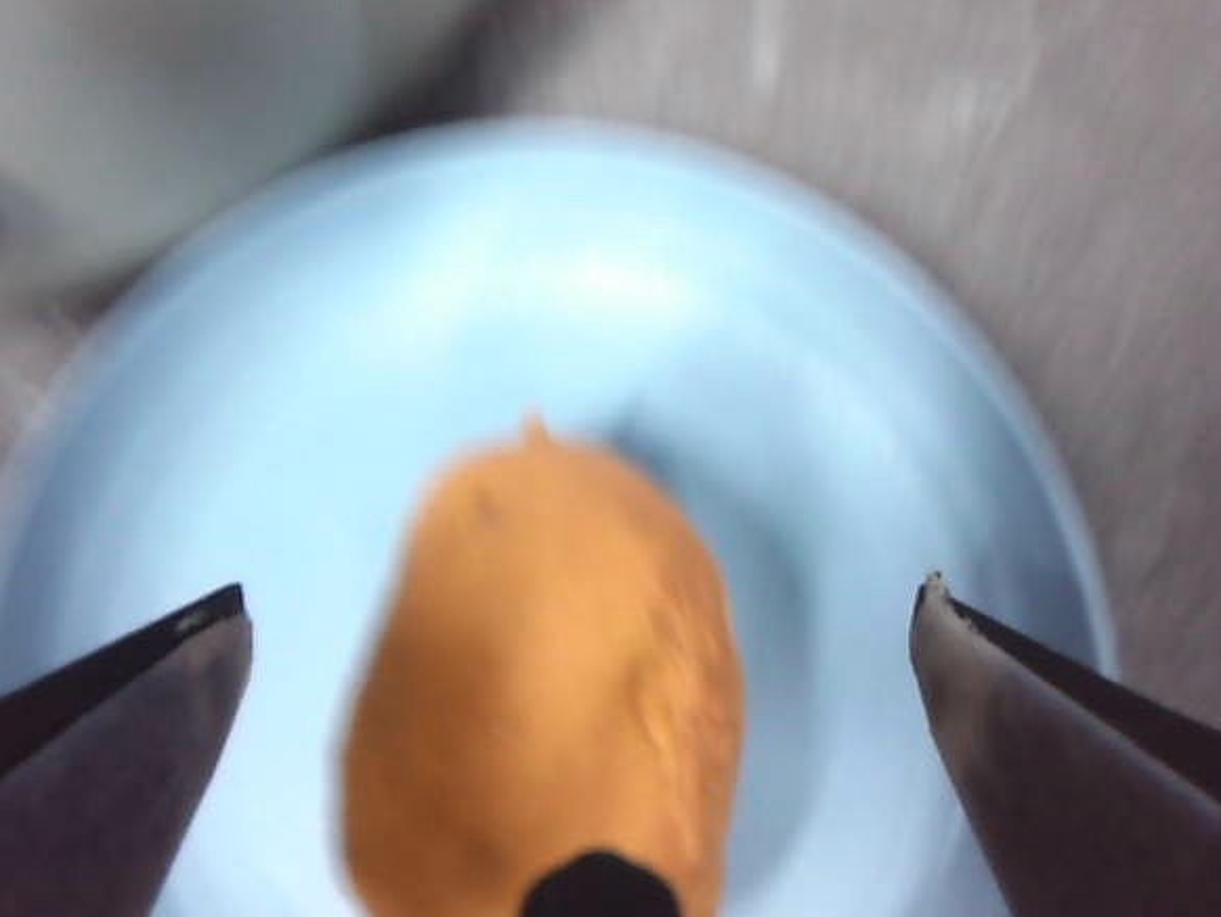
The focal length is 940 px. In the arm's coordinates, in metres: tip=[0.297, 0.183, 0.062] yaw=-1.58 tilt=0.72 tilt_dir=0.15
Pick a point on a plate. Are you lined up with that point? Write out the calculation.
Plate: pixel (431, 284)
Where the gripper would land if it went straight down: (584, 609)
Gap right in the image ~ -0.038 m
Gap up in the image ~ 0.075 m
Image right, in the arm's axes = (cos(yaw), sin(yaw)) = (cos(-1.58), sin(-1.58)) = (-0.009, -1.000)
Image up, in the arm's axes = (-sin(yaw), cos(yaw)) = (1.000, -0.009)
Move = gap right * image right + gap up * image up = -0.038 * (-0.009, -1.000) + 0.075 * (1.000, -0.009) = (0.075, 0.037) m
Target = tip + move = (0.297, 0.183) + (0.075, 0.037) = (0.372, 0.220) m
Length of the move = sqrt(0.075**2 + 0.037**2) = 0.084 m
Lined up (within 0.02 m)? 0.084 >= 0.02, so no
